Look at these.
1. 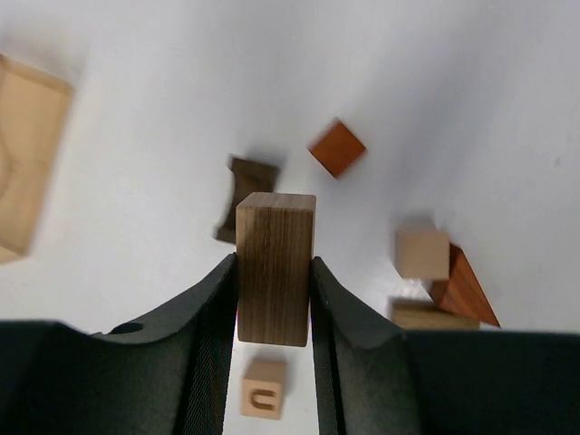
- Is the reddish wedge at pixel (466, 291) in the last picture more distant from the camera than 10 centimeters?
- yes
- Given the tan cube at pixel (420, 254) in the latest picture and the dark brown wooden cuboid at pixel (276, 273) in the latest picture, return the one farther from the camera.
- My answer is the tan cube.
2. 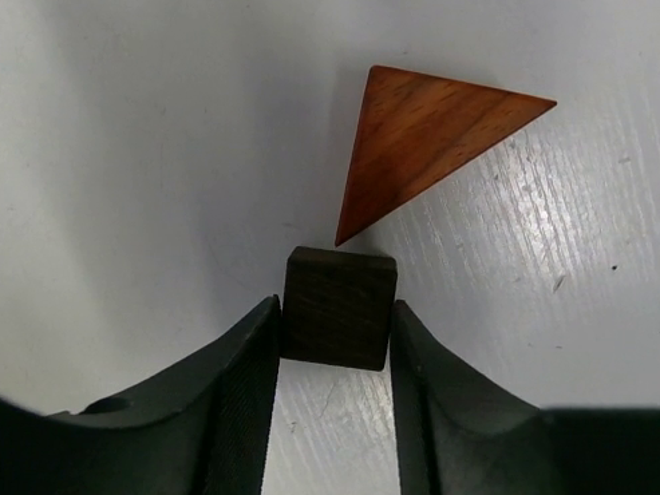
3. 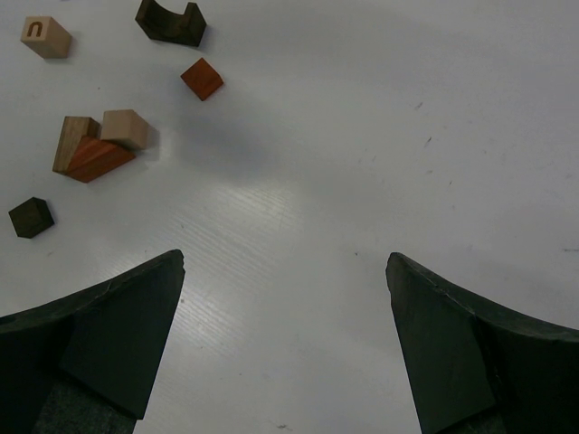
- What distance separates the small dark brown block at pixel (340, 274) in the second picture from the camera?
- I'd say 13.9 centimeters.
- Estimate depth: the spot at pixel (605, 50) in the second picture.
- Looks like 13.4 centimeters.
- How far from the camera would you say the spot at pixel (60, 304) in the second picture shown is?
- It's about 16.6 centimeters away.
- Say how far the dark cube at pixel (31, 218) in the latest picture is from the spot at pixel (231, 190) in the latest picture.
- 19.7 centimeters
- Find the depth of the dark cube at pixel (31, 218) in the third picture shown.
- About 34.1 centimeters.
